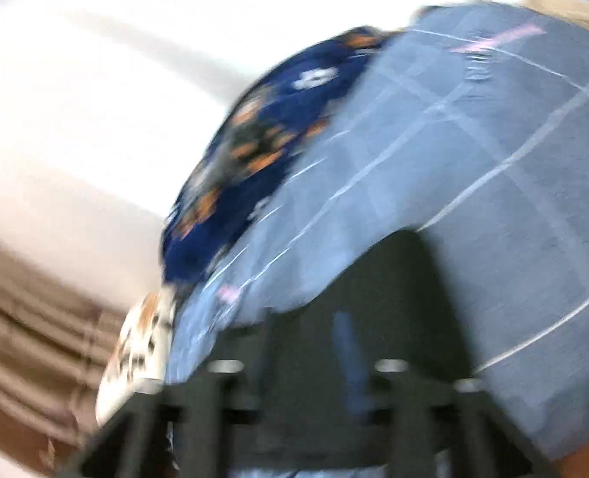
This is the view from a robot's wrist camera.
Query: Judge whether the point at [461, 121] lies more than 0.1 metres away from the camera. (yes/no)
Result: Yes
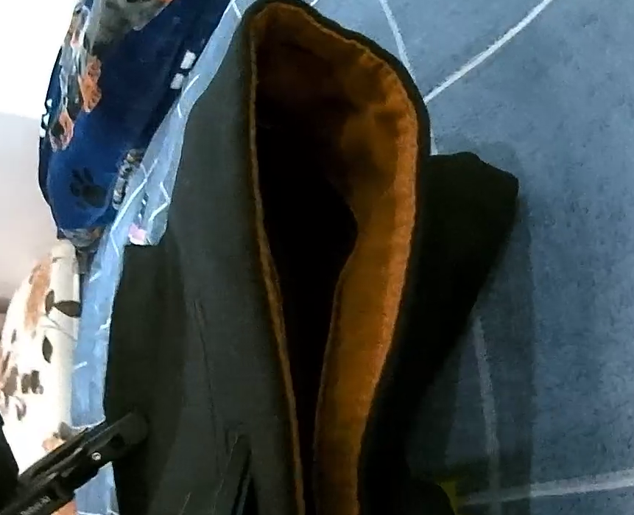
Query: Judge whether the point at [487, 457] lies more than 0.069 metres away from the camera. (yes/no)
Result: Yes
